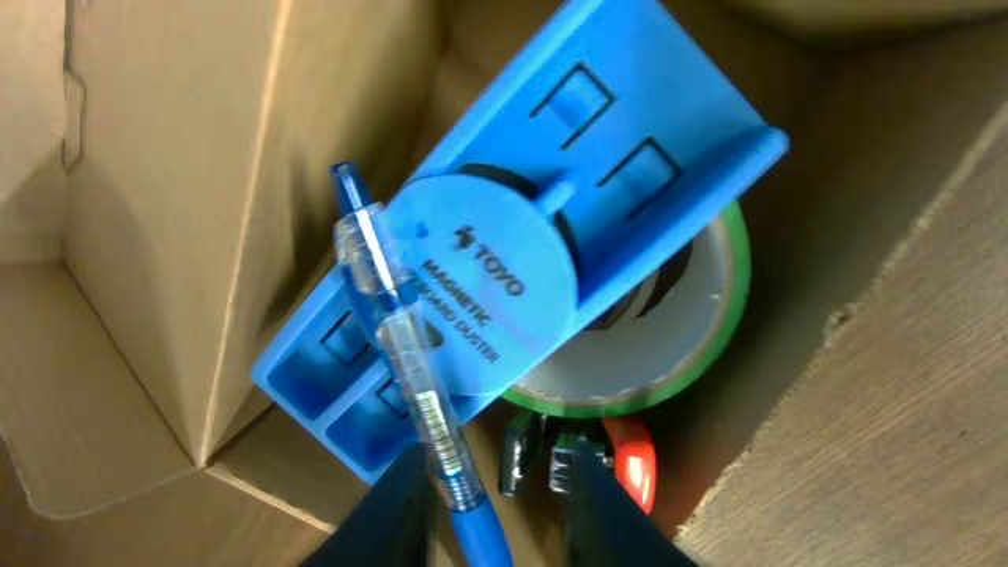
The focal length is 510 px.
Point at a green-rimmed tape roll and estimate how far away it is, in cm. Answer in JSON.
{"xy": [621, 367], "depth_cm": 15.2}
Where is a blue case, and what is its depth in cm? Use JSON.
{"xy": [610, 142], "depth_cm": 11.5}
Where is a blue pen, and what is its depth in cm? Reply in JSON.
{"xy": [386, 306], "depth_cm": 11.3}
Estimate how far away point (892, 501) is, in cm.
22.5
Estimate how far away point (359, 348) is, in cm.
14.6
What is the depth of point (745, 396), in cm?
12.8
